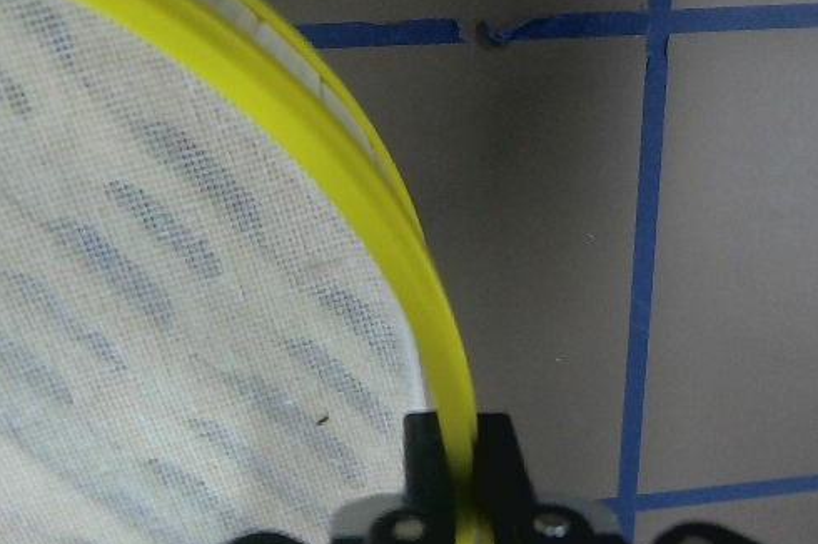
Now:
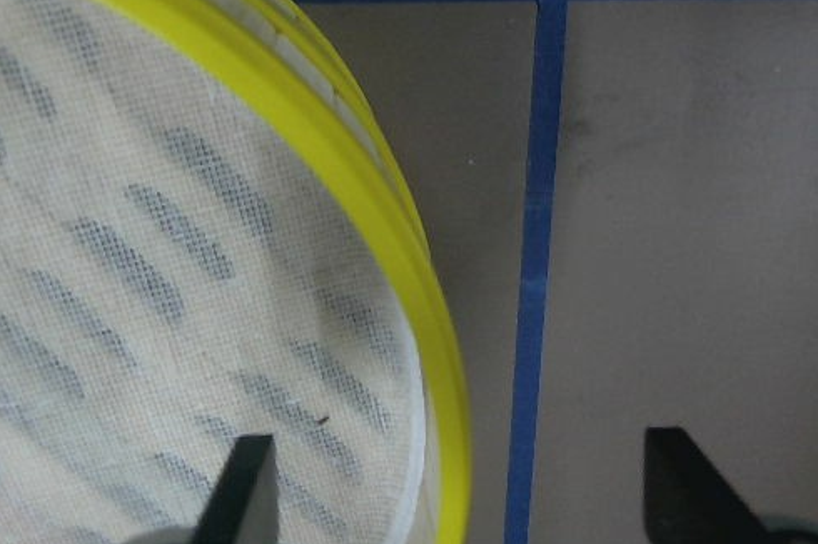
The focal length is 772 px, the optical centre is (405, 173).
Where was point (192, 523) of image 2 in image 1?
on the gripper
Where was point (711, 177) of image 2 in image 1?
hidden
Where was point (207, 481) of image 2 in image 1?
on the gripper
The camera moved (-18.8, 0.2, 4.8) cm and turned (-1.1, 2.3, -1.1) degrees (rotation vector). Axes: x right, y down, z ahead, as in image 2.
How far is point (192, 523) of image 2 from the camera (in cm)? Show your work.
Same point in image 1: it moves with the camera, so can't triangulate
Depth ≈ 11.8 cm
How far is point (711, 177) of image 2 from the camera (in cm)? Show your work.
Same point in image 1: hidden, so can't triangulate
Depth ≈ 27.1 cm
